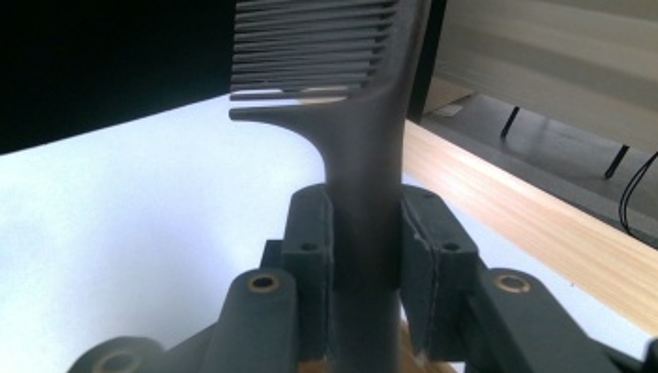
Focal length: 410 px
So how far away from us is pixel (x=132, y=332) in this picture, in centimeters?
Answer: Along the camera's viewing axis, pixel (x=132, y=332) is 22.4 cm out.
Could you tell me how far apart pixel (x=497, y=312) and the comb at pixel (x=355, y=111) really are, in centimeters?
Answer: As the crow flies, pixel (x=497, y=312) to the comb at pixel (x=355, y=111) is 4.8 cm.
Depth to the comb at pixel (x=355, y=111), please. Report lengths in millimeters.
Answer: The comb at pixel (x=355, y=111) is at a depth of 87 mm.
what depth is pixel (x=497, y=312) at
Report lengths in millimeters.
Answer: Pixel (x=497, y=312) sits 62 mm from the camera.
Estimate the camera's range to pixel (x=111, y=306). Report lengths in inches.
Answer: The distance between the lens and pixel (x=111, y=306) is 9.4 in.
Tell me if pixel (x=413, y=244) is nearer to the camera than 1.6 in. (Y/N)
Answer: N
